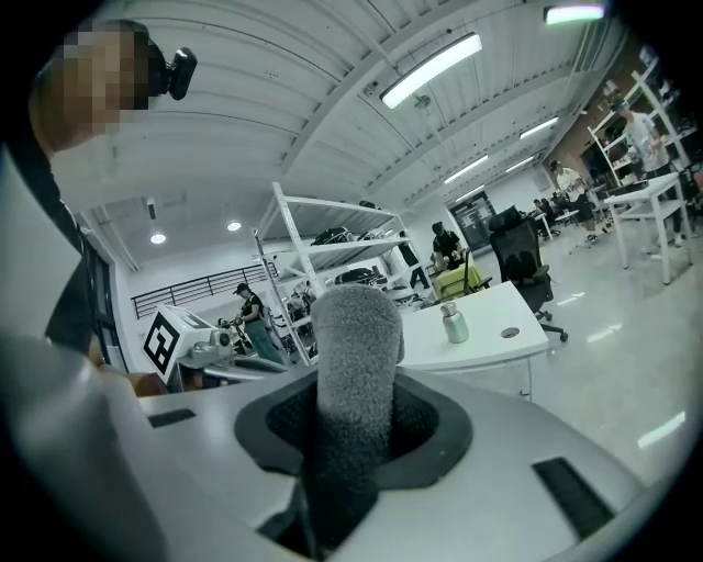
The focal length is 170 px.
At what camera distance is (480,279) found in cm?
214.6

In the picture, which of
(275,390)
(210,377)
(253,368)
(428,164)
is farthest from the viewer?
(428,164)

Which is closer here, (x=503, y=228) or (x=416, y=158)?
(x=503, y=228)

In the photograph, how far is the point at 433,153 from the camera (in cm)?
272.0

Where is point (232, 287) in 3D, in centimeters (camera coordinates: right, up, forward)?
(-475.9, -17.2, 569.6)

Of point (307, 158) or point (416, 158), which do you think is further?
point (416, 158)

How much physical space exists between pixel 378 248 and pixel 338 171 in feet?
5.02

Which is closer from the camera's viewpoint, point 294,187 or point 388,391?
point 388,391

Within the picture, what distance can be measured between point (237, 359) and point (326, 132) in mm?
2427

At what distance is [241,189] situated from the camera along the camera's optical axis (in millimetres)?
1870

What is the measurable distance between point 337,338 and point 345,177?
3203mm

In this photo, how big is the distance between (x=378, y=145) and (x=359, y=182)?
88.0cm

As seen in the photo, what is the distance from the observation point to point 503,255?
1.28 metres

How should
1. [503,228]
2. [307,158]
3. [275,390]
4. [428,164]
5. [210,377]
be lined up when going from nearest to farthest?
[275,390] → [210,377] → [503,228] → [307,158] → [428,164]

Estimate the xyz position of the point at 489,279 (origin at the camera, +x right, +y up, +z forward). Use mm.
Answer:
(1299, 32, 1330)

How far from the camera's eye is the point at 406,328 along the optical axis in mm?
882

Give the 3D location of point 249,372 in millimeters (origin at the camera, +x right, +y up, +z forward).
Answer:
(-111, -97, 148)

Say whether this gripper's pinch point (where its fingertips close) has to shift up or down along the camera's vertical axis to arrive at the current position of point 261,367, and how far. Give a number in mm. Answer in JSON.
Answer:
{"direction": "down", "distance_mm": 64}

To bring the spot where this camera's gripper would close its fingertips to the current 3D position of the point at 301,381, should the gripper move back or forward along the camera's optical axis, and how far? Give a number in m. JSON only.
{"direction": "back", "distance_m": 0.033}

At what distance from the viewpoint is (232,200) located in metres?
1.98

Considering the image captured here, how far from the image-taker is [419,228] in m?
5.66

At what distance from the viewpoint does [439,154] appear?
2810 millimetres

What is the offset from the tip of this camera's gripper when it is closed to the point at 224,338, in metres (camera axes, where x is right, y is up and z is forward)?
(-0.169, -0.023, 0.081)

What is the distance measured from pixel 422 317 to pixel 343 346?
97.2cm

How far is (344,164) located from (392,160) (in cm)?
100.3

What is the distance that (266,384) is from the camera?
6.6 cm

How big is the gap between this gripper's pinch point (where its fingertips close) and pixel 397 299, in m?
1.88
